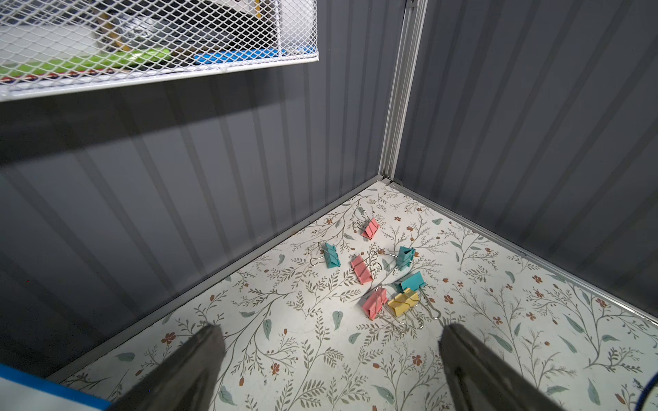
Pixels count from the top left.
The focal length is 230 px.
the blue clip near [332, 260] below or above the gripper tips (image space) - above
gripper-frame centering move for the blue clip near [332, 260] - 1 cm right, 22 cm down
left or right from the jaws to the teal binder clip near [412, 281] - right
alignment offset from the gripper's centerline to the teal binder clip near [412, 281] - 16 cm right, 23 cm down
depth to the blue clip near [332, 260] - 47 cm
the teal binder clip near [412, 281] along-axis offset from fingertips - 26 cm
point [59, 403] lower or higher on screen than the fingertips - lower
